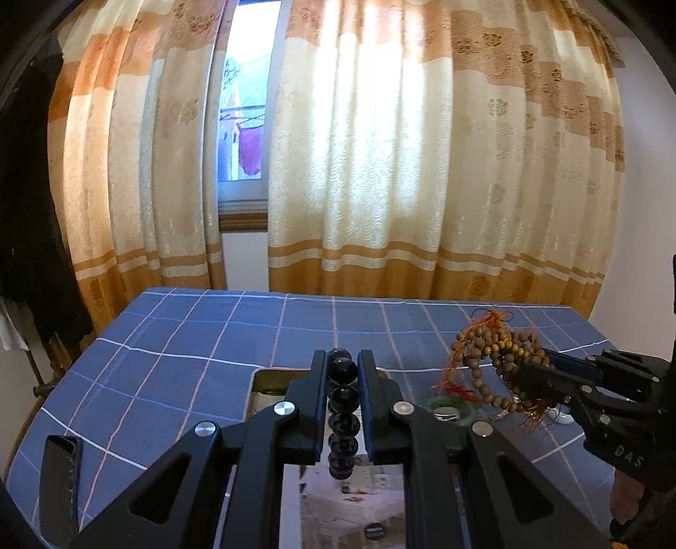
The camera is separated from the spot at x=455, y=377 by 32.3 cm.
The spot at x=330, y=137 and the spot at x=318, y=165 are 9.6 cm apart.
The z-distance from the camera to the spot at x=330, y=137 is 61.2 cm.
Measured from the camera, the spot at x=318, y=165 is 68.0 cm away.
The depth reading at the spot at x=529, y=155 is 69.1 cm.
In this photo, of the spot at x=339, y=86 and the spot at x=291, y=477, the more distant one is the spot at x=339, y=86.
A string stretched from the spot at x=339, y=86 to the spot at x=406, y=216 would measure 46.2 cm.
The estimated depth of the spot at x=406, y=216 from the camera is 80.8 cm.
